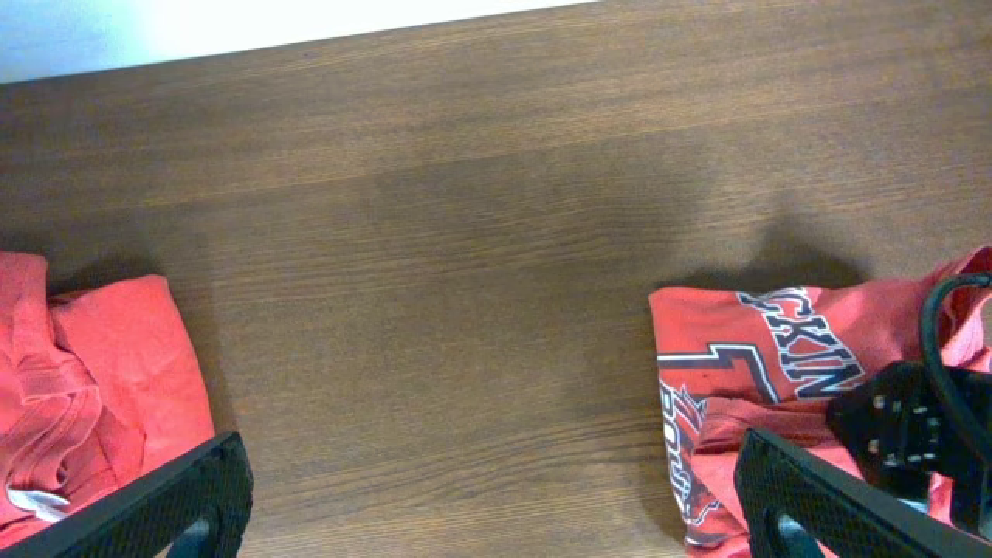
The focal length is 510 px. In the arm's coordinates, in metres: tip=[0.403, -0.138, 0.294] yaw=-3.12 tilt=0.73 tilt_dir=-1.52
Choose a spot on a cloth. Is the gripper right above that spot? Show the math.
Cloth: at (763, 354)
Where the gripper would land: (504, 429)
Gap right in the image: about 0.175 m
Gap up in the image: about 0.051 m
Image right, in the arm's axes = (cos(yaw), sin(yaw)) = (cos(-3.12), sin(-3.12)) = (-1.000, -0.022)
Image up, in the arm's axes = (-sin(yaw), cos(yaw)) = (0.022, -1.000)
Move = gap right * image right + gap up * image up = 0.175 * (-1.000, -0.022) + 0.051 * (0.022, -1.000) = (-0.174, -0.055) m
New position = tip + move = (0.403, -0.138) + (-0.174, -0.055) = (0.229, -0.193) m
Length of the move = sqrt((-0.174)^2 + (-0.055)^2) = 0.182 m
Lined up (within 0.02 m)? 0.182 >= 0.02, so no
